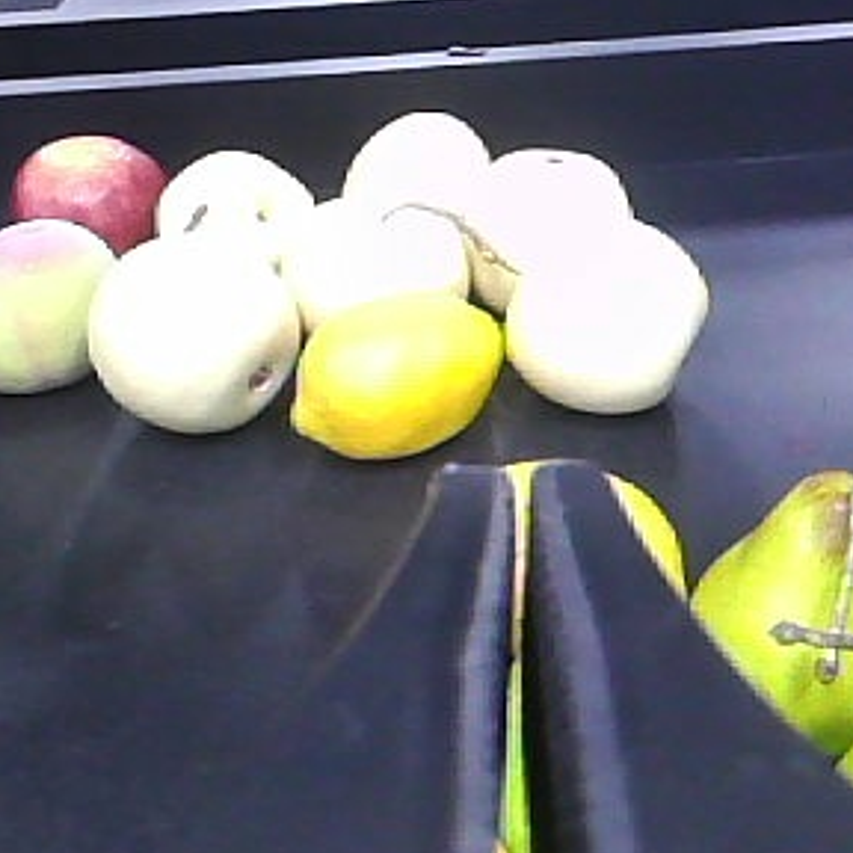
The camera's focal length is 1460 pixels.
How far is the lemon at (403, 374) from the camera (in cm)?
59.4
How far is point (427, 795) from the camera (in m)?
0.071
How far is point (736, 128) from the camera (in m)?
0.838
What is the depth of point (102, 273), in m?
0.670
